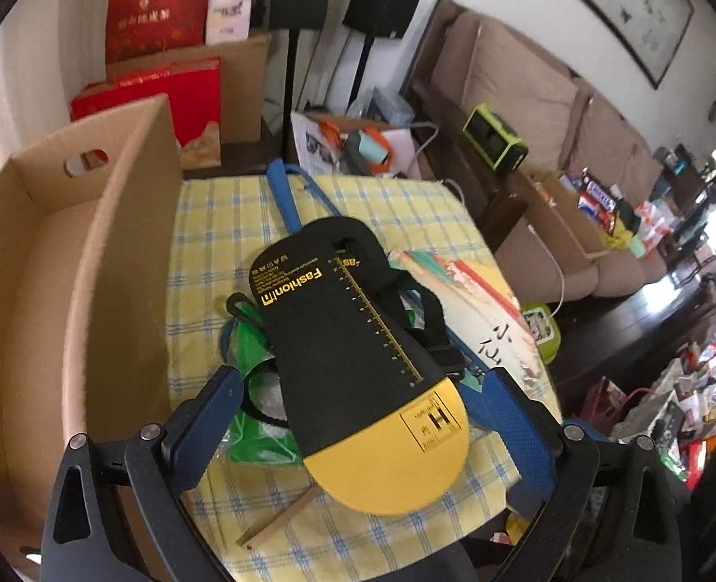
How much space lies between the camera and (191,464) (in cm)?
6.4

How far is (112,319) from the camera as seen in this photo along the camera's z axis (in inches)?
4.47

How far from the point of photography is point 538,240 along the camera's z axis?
724mm

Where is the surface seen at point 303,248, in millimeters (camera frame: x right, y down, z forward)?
(-44, -34, 235)

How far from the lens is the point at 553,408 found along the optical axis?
249 millimetres

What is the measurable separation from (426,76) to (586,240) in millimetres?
777

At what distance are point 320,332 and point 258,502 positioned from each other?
130 mm

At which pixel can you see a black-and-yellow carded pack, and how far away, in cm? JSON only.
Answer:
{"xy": [359, 355], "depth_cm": 17.4}

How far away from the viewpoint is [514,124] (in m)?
0.733

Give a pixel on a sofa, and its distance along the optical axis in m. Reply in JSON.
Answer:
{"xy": [533, 85], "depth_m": 0.675}

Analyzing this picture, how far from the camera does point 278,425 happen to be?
0.559 ft

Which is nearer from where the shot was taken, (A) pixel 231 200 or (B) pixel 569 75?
(A) pixel 231 200

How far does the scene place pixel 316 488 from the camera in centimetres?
17.2

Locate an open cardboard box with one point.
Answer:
(99,264)

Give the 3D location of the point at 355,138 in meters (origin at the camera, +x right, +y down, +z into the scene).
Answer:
(-0.007, -0.372, 0.658)

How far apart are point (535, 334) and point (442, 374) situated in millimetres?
711

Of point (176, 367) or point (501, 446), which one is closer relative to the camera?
point (176, 367)

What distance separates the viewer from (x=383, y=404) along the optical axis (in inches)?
6.11

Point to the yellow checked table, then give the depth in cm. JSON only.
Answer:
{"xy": [205, 244], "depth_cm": 25.7}

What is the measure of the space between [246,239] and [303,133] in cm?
45.4

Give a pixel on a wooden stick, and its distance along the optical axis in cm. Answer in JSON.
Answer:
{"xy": [277, 519], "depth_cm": 15.3}

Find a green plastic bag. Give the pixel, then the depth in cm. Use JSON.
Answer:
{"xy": [253, 360], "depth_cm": 19.8}

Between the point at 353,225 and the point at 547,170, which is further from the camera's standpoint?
the point at 547,170
